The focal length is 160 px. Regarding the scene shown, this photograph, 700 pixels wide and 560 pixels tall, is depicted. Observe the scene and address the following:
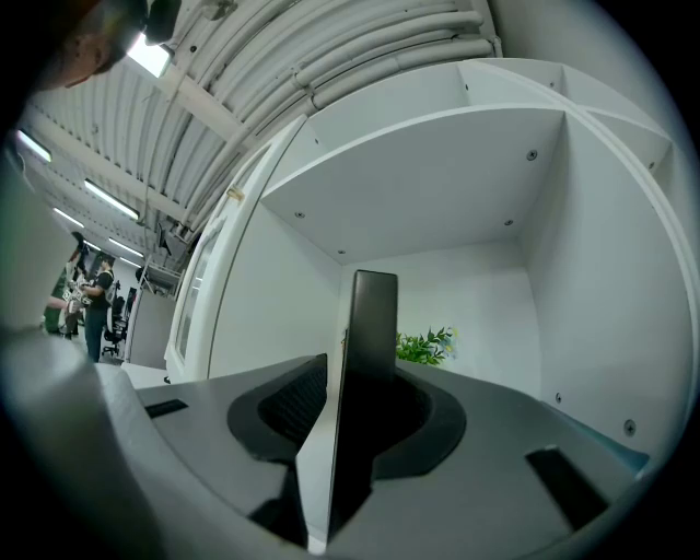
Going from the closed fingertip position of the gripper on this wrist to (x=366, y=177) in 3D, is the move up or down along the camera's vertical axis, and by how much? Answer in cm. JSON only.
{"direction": "up", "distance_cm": 17.2}

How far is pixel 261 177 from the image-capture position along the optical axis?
0.219m

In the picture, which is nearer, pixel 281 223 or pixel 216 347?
pixel 216 347

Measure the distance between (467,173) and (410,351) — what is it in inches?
9.17

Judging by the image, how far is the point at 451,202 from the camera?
19.4 centimetres

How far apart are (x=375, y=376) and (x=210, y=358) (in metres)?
0.182

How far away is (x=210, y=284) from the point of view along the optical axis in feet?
0.511

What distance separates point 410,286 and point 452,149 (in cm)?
23.2

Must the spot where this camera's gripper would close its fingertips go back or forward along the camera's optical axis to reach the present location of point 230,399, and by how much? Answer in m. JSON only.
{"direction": "back", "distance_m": 0.064}

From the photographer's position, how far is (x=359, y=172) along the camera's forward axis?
171mm

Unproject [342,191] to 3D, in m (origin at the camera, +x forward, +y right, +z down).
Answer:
(0.201, -0.009, -0.112)

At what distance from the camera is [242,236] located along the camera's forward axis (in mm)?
191

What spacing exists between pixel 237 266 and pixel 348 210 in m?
0.168

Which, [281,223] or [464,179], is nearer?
[464,179]

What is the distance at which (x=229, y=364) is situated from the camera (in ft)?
0.498

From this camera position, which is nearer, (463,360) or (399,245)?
(463,360)

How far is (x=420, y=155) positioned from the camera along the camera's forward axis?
14.2 cm

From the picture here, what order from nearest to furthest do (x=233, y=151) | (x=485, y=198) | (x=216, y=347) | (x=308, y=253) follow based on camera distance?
(x=216, y=347), (x=485, y=198), (x=308, y=253), (x=233, y=151)

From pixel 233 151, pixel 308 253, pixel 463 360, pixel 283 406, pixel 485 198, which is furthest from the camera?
pixel 233 151

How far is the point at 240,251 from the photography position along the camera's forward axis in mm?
185

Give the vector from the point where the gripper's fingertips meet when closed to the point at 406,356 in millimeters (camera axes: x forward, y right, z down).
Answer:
(96, 82, 52)

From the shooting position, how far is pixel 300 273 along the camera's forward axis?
10.78 inches

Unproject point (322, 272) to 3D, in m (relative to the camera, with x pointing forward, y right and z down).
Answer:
(0.329, -0.056, -0.010)

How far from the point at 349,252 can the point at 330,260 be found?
0.155 feet

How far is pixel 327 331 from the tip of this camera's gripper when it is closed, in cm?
22.2

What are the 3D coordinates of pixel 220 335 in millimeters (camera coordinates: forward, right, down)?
(151, -144, 64)

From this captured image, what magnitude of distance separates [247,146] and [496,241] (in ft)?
5.095
